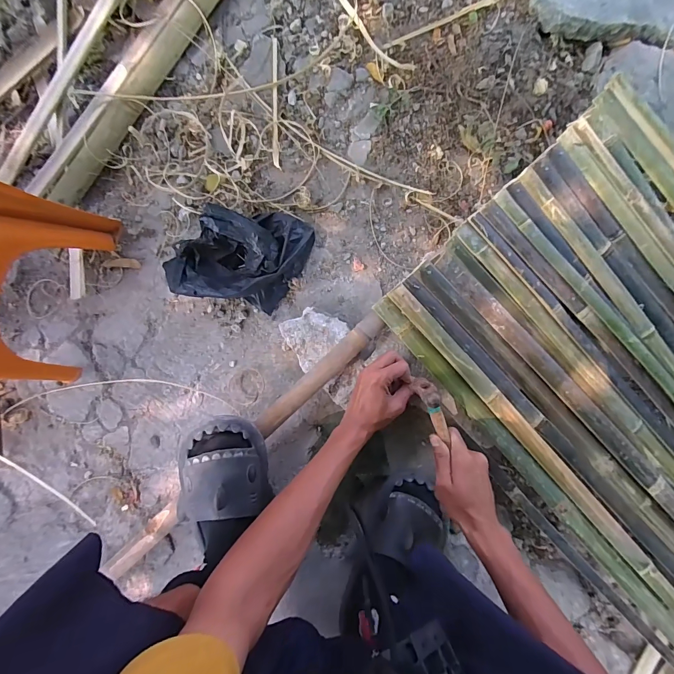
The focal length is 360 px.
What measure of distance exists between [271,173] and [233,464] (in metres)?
0.507

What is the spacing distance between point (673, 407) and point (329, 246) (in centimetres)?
64.4

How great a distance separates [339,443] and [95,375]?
0.473 meters

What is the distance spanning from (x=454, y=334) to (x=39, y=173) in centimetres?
79.6

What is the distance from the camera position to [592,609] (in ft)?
2.069

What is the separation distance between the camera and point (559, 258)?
0.578 meters

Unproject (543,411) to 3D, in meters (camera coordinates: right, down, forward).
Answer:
(0.336, 0.122, 0.580)

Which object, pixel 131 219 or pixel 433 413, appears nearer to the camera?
pixel 433 413

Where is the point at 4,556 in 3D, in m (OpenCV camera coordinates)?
(-0.604, 0.400, 0.647)

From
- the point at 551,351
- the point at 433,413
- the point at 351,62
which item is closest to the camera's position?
the point at 433,413

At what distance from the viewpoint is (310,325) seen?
1.963 feet

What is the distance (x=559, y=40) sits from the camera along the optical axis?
0.641m

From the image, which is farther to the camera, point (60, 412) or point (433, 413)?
point (60, 412)

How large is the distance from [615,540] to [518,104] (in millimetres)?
763

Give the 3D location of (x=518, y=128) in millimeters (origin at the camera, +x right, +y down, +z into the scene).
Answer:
(331, -380, 649)

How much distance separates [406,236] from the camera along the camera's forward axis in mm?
660

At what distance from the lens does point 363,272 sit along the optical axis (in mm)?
649

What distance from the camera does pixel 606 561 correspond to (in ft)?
1.911

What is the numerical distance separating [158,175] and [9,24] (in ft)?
1.317

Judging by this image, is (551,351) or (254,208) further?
(254,208)

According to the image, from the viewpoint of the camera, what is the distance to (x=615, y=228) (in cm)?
59.3

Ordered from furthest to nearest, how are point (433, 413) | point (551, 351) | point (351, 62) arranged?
point (351, 62) > point (551, 351) > point (433, 413)

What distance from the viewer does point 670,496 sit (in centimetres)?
58.0
